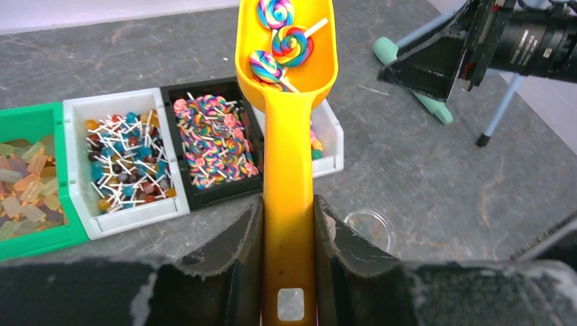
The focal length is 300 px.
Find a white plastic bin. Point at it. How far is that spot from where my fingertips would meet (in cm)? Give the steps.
Where the fingertips would meet: pixel (289, 200), depth ≈ 14.9 cm
White plastic bin: pixel (96, 106), depth ≈ 40.1 cm
Forward = object depth - fingertip depth = 40.1 - 14.9 = 25.2 cm
Right of the fingertips ≈ -26.8 cm
Down from the fingertips ≈ -9.7 cm
Distance = √(forward² + right² + down²) = √(25.2² + (-26.8)² + (-9.7)²) = 38.0 cm
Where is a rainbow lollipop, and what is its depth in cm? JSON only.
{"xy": [265, 67], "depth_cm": 17.6}
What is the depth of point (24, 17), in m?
0.524
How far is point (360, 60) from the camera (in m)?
0.653
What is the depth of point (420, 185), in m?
0.525
